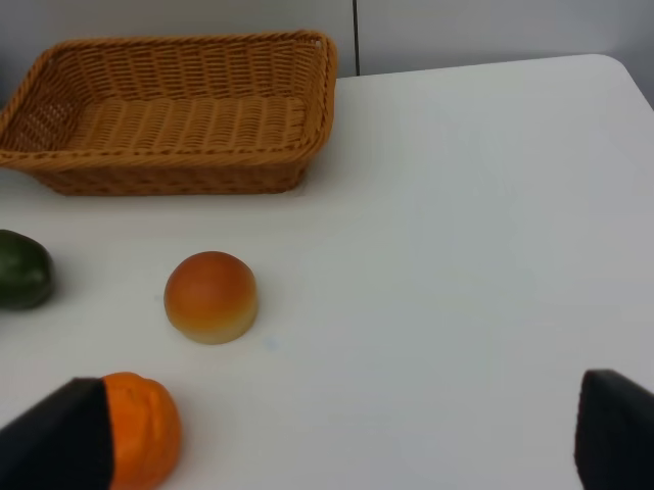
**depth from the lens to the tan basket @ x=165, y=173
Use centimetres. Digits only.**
53.1

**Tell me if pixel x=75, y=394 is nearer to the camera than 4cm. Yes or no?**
No

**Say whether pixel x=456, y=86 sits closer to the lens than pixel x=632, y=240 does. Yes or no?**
No

